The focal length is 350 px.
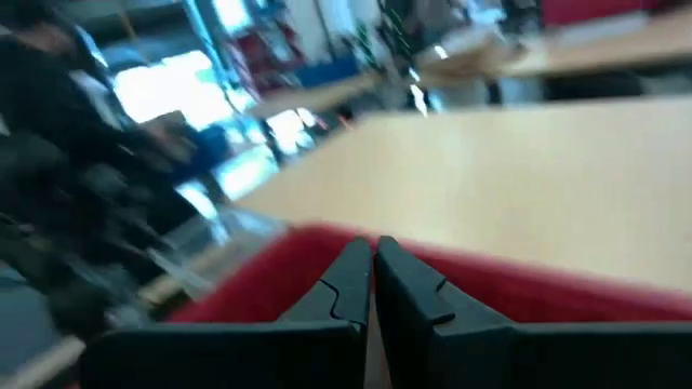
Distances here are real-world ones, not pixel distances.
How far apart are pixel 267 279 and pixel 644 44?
4.753 ft

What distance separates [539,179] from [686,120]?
33.0cm

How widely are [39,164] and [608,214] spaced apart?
811mm

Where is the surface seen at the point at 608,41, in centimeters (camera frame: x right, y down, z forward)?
(100.3, -56.4, 131.6)

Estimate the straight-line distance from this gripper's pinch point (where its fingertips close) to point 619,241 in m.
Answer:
0.536

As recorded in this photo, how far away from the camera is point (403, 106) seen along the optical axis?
3.424 metres

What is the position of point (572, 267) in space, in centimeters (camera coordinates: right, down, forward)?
(31.2, 10.5, 47.5)

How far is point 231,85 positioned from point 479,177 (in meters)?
4.096

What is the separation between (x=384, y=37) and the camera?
3310 mm

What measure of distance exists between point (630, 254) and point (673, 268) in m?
0.044

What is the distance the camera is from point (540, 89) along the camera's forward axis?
2053 mm

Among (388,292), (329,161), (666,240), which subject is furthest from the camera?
(329,161)

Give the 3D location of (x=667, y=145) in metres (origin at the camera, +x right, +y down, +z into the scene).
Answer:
(0.603, -0.084, 0.646)

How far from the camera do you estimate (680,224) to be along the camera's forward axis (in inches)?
18.86

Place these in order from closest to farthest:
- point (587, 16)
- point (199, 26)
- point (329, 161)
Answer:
1. point (329, 161)
2. point (587, 16)
3. point (199, 26)

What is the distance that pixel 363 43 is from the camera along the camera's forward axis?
3.276 meters

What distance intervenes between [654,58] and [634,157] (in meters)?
0.675

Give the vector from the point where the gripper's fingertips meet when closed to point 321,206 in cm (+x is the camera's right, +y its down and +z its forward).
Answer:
(-6.7, 2.3, 78.1)

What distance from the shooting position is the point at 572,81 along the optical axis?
75.82 inches

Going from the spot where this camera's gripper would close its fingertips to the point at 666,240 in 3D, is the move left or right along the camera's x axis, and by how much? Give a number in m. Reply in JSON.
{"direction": "right", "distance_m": 0.421}

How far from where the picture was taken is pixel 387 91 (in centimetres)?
336.9

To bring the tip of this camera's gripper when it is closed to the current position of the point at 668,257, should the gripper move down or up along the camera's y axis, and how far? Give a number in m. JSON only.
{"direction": "down", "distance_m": 0.067}

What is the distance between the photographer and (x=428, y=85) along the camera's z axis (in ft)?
5.541

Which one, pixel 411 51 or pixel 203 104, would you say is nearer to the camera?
pixel 411 51

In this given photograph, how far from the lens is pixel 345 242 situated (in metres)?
0.418

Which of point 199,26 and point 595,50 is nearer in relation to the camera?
point 595,50

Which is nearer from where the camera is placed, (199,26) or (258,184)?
(258,184)
